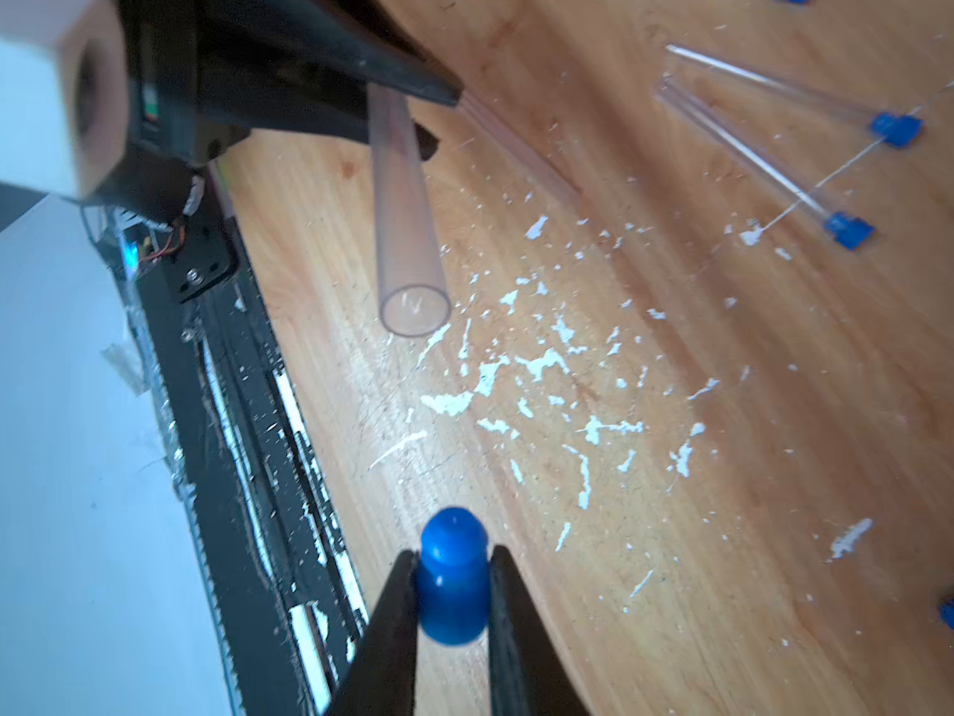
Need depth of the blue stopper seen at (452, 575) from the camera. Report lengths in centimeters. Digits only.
8.2
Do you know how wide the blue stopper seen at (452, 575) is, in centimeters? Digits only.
1.4
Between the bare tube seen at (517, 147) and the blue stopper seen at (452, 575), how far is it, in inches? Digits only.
12.3
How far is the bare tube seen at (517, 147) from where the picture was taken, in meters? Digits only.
0.333
